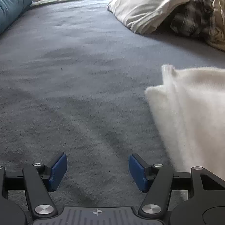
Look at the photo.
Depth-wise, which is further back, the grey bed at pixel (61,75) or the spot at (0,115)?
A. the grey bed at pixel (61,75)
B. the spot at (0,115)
A. the grey bed at pixel (61,75)
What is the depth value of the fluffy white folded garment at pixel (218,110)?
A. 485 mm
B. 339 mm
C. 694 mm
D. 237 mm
D. 237 mm
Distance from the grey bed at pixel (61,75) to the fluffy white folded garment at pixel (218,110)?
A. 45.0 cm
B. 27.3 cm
B. 27.3 cm
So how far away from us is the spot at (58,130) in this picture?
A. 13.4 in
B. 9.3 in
B. 9.3 in
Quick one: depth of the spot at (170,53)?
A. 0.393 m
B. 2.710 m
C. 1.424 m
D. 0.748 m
A. 0.393 m
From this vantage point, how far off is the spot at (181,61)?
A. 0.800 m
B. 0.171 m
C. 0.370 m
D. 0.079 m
C. 0.370 m
